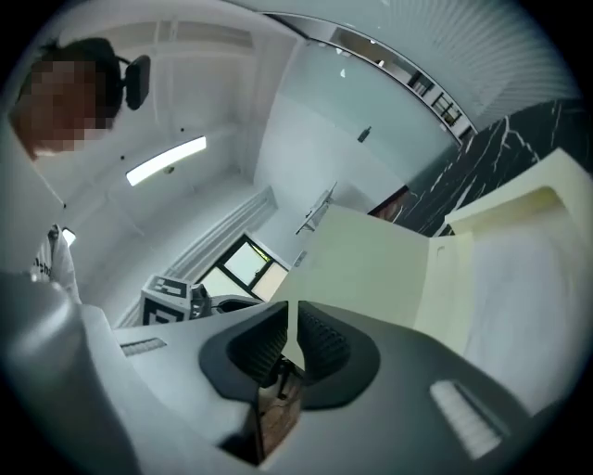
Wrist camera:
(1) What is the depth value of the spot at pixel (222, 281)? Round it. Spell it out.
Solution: two hundred sixty-two centimetres
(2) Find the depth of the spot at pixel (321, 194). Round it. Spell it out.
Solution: two hundred fifty-five centimetres
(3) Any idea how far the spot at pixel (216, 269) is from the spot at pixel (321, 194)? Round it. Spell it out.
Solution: two hundred fifty-nine centimetres
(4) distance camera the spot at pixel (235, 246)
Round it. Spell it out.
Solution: two hundred ninety-six centimetres
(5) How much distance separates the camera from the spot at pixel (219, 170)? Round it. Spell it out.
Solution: three hundred one centimetres
